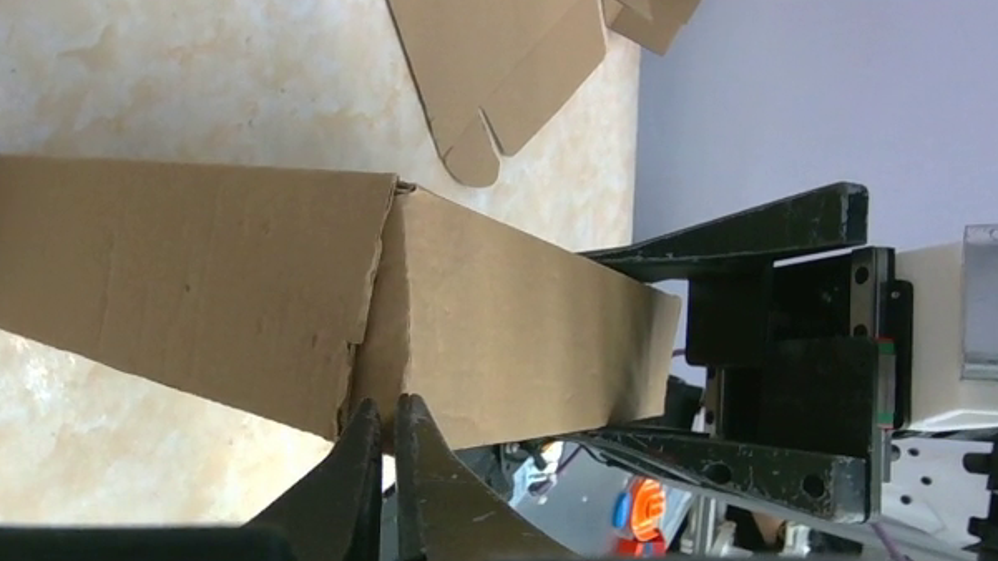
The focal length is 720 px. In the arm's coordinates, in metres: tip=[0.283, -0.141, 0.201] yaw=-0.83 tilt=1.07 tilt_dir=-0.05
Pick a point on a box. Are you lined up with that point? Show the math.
Box: at (289, 291)
Going straight down, the gripper lands at: (233, 372)
Error right in the image ≈ 0.006 m
Error up in the image ≈ 0.022 m
Image right, in the arm's axes = (cos(yaw), sin(yaw)) = (cos(-0.83), sin(-0.83)) = (0.675, -0.738)
Image up, in the arm's axes = (-sin(yaw), cos(yaw)) = (0.738, 0.675)
Move = error right × image right + error up × image up = 0.006 × (0.675, -0.738) + 0.022 × (0.738, 0.675) = (0.020, 0.010) m
New position = tip + move = (0.283, -0.141) + (0.020, 0.010) = (0.303, -0.131) m
Length of the move = √(0.020² + 0.010²) = 0.022 m
Lined up (within 0.02 m)? 0.022 ≥ 0.02, so no
